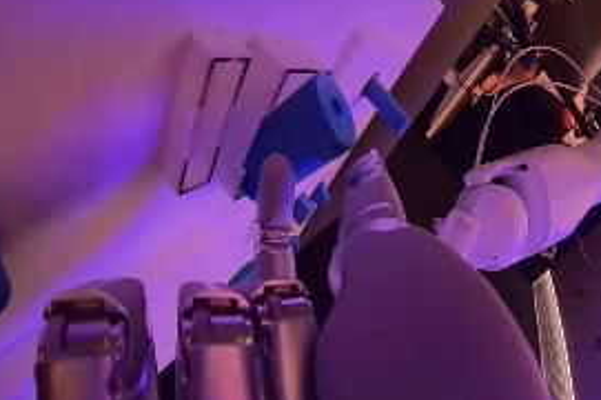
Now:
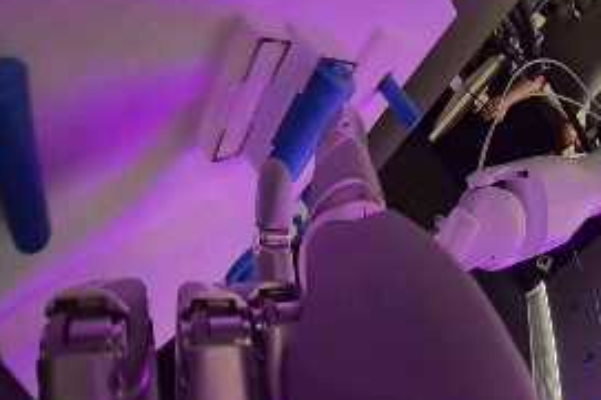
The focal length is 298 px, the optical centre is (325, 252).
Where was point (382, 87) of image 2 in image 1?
[367, 92]
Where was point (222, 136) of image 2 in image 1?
[186, 166]
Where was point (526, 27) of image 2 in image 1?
[518, 15]
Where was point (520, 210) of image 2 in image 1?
[520, 206]
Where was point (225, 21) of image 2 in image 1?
[173, 46]
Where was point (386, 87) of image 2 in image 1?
[372, 92]
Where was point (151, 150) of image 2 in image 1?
[113, 190]
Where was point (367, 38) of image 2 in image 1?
[344, 43]
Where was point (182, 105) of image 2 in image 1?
[140, 141]
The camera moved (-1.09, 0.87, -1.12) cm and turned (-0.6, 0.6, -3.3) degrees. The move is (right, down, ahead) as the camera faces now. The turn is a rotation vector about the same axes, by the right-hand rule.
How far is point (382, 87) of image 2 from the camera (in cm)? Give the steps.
Same point in image 1: (367, 92)
Lens distortion: too large to triangulate
Estimated depth ~ 23.3 cm
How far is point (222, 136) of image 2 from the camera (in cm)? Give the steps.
Same point in image 1: (186, 166)
Lens distortion: too large to triangulate
Estimated depth ~ 12.1 cm
